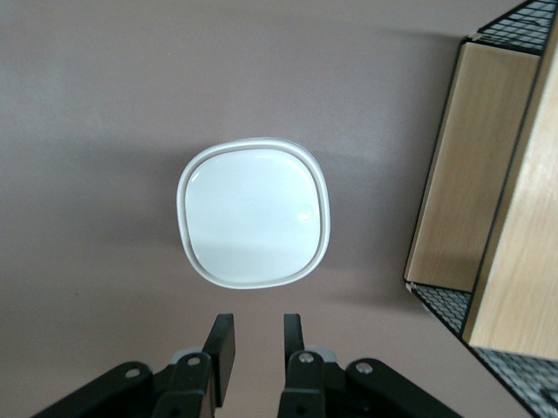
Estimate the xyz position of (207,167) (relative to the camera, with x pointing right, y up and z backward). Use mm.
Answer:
(-64, 36, -286)

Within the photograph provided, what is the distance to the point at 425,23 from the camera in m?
0.388

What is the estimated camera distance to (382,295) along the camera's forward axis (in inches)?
17.35

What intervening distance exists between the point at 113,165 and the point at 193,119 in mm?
114

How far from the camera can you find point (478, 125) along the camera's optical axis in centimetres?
39.0

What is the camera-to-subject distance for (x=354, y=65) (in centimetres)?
39.5

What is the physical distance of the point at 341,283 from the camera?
1.437ft

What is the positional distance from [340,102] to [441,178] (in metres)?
0.151

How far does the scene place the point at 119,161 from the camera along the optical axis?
1.350 ft

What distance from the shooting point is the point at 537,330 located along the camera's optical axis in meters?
0.274

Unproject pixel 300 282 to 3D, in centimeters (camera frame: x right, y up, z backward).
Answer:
(2.3, -9.5, -43.8)

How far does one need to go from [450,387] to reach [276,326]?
0.847 ft

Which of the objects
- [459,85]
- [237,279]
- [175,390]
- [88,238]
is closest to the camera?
[175,390]

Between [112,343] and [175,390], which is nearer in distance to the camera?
[175,390]

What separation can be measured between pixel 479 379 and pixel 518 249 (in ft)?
0.975

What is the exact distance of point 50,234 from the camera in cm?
42.5

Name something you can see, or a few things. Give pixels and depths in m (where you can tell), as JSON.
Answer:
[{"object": "trash can", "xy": [255, 212], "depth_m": 0.290}, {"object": "box", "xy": [487, 219]}]

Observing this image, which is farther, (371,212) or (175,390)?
(371,212)
